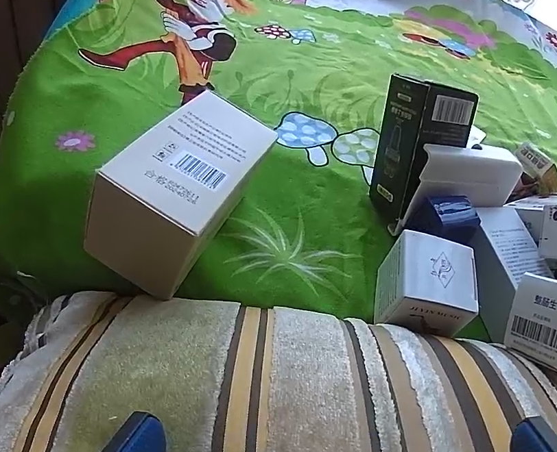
Estimate depth: the spot at (x=223, y=209).
19.6 centimetres
Tell me whether the spot at (x=317, y=422) is closer to the camera than the spot at (x=314, y=335).
yep
Which object lies further away from the lens, the spot at (x=550, y=201) or the spot at (x=453, y=239)?
the spot at (x=550, y=201)
Find which of the spot at (x=496, y=326) and the spot at (x=276, y=164) lies farther from the camera.
the spot at (x=276, y=164)
